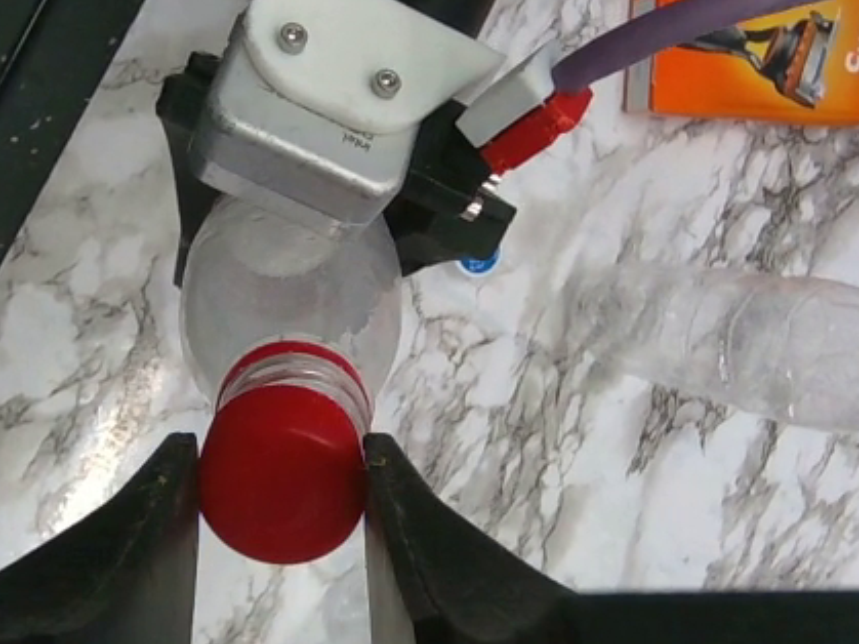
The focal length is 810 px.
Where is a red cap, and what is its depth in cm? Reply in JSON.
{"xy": [281, 480], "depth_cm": 14.2}
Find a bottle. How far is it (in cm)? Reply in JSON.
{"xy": [796, 351], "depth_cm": 32.3}
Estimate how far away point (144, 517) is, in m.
0.10
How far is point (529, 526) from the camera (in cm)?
48.4
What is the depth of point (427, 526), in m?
0.10
